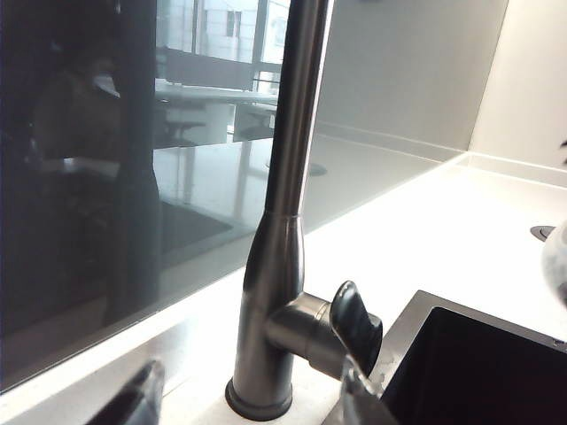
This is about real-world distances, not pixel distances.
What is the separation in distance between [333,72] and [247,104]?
16.3 cm

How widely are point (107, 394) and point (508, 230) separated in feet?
2.452

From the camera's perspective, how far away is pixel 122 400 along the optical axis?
8.0cm

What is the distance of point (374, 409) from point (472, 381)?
0.427m

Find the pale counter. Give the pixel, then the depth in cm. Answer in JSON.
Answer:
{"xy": [461, 240], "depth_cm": 68.5}

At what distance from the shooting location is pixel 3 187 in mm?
179

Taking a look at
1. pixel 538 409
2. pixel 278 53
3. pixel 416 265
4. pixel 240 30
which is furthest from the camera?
pixel 416 265

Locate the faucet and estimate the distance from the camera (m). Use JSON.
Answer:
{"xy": [283, 229], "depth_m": 0.247}

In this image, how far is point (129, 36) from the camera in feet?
0.689

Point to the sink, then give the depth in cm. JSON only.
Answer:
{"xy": [469, 371], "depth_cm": 43.8}

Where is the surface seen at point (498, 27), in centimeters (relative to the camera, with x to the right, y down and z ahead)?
(62.0, -55.9, 120.8)

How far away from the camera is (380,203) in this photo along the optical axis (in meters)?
0.657

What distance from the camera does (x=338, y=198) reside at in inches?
21.39

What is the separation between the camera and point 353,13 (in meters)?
0.442

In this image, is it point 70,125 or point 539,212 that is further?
point 539,212

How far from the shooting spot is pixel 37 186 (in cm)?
19.2

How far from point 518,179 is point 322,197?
107.0cm

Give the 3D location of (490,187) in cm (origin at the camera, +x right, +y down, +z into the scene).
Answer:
(56.4, -7.4, 114.4)

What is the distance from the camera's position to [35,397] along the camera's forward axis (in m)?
0.206

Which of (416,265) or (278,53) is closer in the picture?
(278,53)
